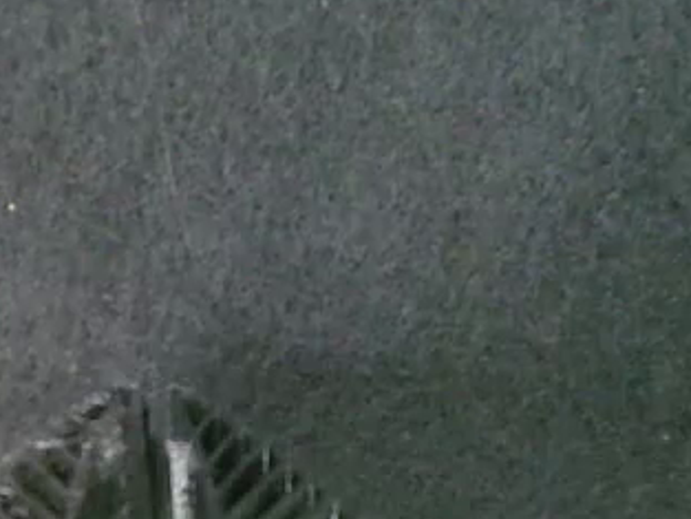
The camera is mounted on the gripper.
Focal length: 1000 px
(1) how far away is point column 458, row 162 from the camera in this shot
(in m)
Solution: 0.140
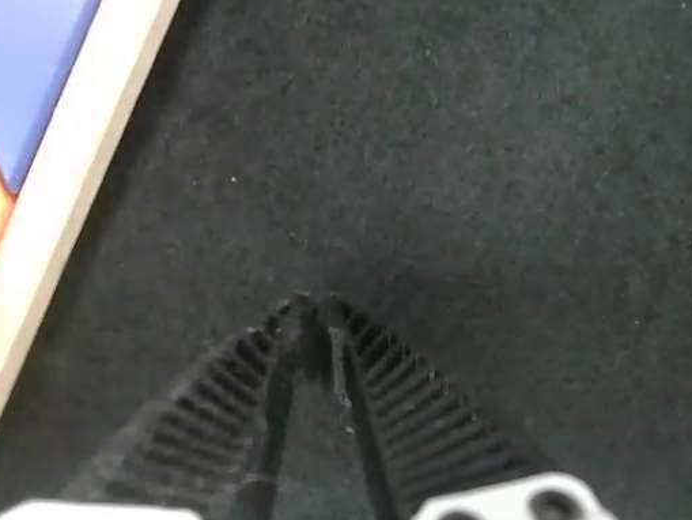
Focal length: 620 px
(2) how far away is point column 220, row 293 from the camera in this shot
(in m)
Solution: 0.137
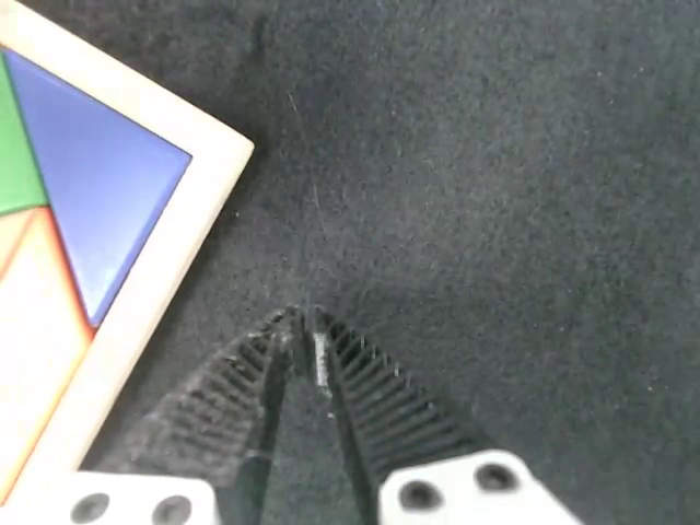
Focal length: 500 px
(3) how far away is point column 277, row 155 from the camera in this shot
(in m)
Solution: 0.132
